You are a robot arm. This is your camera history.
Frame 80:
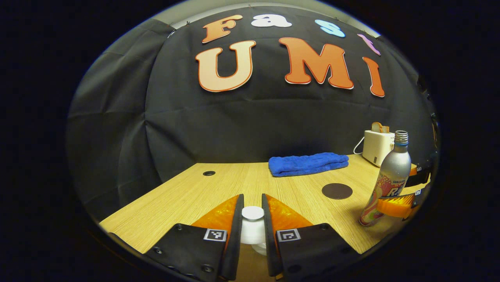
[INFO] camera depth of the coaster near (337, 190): 278 mm.
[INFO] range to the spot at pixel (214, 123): 575 mm.
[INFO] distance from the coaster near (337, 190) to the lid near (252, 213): 317 mm.
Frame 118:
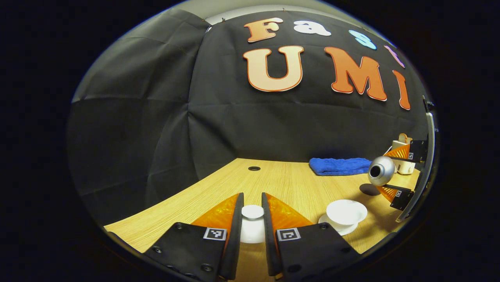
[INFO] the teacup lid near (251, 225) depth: 85 mm.
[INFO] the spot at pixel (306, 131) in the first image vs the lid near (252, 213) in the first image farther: The spot at pixel (306, 131) in the first image.
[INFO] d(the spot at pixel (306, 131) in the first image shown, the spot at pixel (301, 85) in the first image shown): 249 mm.
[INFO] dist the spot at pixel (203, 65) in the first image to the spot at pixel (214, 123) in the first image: 364 mm.
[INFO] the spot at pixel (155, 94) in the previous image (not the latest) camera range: 486 mm.
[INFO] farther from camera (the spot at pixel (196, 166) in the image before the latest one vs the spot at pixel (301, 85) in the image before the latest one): The spot at pixel (196, 166) in the image before the latest one.
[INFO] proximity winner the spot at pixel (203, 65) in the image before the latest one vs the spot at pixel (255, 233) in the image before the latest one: The spot at pixel (255, 233) in the image before the latest one.
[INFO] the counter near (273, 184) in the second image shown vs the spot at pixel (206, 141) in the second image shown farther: The spot at pixel (206, 141) in the second image shown.
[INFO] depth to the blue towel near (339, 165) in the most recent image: 462 mm.
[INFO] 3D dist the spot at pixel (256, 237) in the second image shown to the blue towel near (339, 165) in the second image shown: 564 mm.
